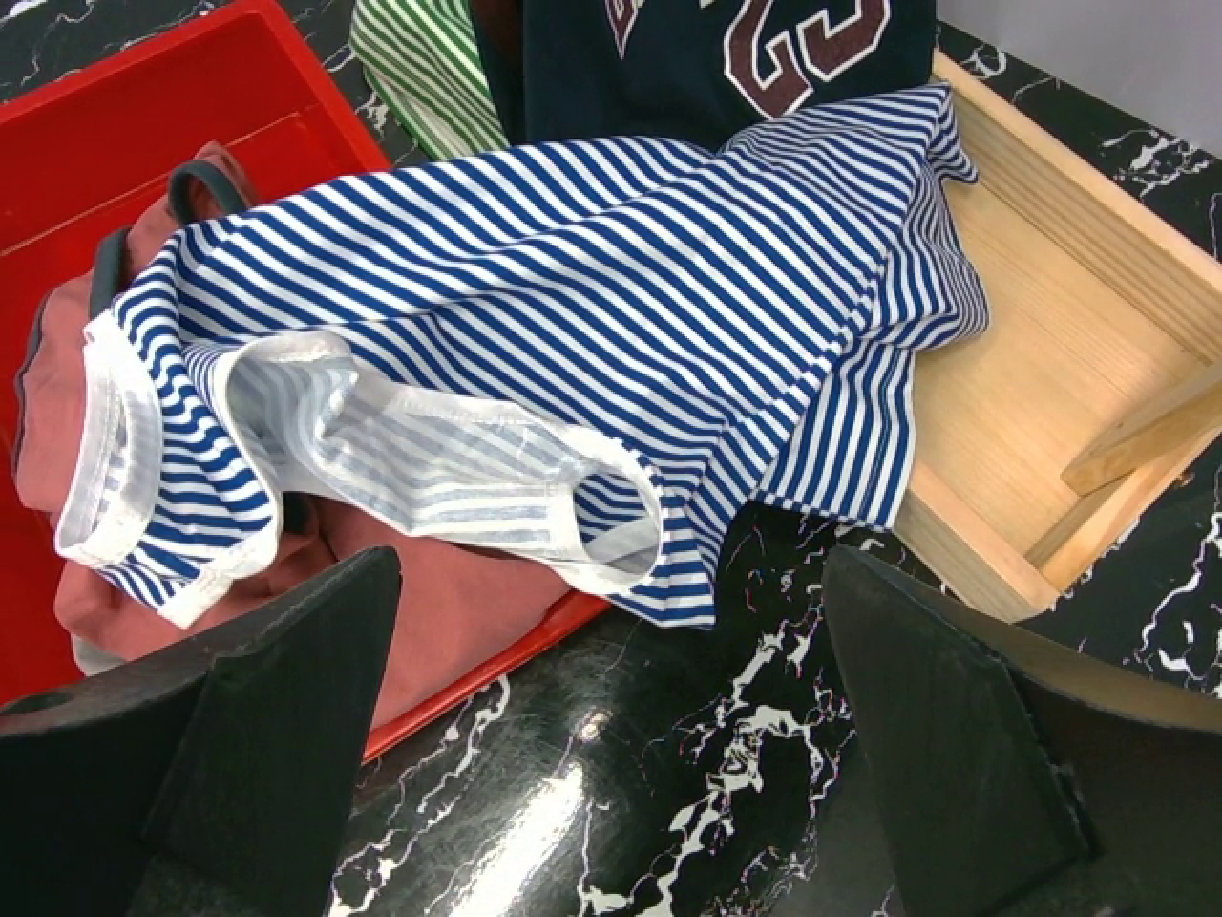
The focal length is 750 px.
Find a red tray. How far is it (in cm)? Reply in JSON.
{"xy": [90, 144], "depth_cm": 46.0}
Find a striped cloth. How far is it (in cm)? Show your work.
Pixel: (554, 352)
Edges: (79, 465), (978, 331)
Size in pixels = √((978 - 79)² + (465 - 331)²) = 909 px
Actual size ≈ 44.2 cm
Distance from the camera = focal length · actual size / size in pixels = 750 · 44.2 / 909 = 36.5 cm
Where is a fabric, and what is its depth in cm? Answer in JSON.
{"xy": [694, 71], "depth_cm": 39.7}
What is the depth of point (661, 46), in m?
0.374
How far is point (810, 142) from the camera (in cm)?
38.2
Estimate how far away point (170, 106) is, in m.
0.470
